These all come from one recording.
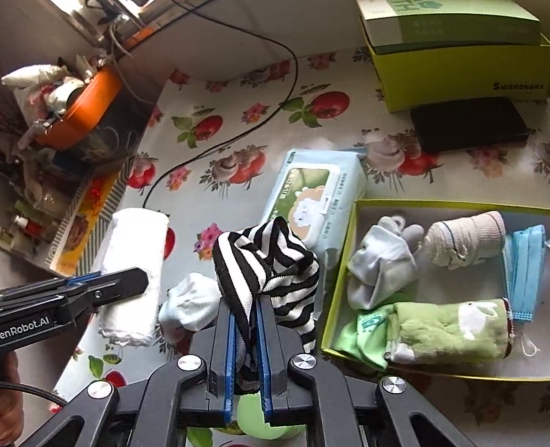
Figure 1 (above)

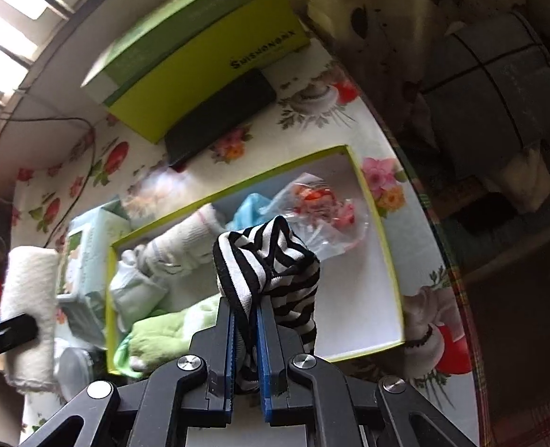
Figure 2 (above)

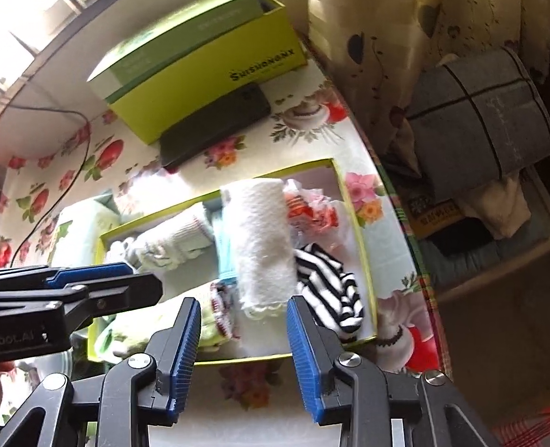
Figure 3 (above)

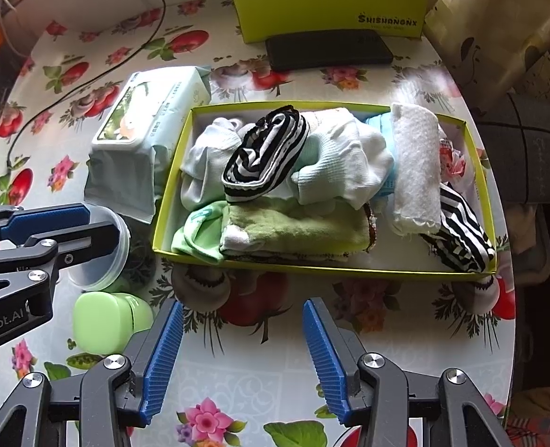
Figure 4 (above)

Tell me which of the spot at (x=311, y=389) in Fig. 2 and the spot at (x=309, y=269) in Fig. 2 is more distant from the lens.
The spot at (x=309, y=269) in Fig. 2 is further.
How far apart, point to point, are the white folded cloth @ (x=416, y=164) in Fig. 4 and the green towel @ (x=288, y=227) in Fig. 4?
That's roughly 10.9 cm.
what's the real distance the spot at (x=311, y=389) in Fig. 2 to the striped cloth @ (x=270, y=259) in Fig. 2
Best guess: 6.9 cm.
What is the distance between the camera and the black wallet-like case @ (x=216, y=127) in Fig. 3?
Somewhere near 35.6 cm.
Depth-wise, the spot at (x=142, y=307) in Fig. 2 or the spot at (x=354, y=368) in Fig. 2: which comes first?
That would be the spot at (x=354, y=368) in Fig. 2.
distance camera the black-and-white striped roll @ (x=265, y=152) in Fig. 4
Depth: 19.3 cm.
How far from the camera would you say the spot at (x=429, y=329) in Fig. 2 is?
About 17.5 cm from the camera.
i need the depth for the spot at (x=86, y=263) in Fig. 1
Estimated at 51.4 cm.
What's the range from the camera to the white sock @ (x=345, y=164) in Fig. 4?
The camera is 18.8 cm from the white sock @ (x=345, y=164) in Fig. 4.
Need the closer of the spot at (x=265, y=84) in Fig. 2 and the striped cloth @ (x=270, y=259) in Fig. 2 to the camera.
Closer: the striped cloth @ (x=270, y=259) in Fig. 2
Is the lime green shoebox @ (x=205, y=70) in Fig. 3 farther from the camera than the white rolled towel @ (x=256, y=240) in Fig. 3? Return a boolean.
true
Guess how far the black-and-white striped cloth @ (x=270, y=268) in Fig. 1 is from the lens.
Depth: 13.1 cm.
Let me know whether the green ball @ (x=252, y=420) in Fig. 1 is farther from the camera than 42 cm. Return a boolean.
false
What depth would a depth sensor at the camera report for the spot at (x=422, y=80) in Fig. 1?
The spot at (x=422, y=80) in Fig. 1 sits about 30.7 cm away.
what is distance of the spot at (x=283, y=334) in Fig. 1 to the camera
Approximately 9.5 cm.
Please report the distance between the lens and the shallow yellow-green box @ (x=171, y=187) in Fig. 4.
24.0 cm.
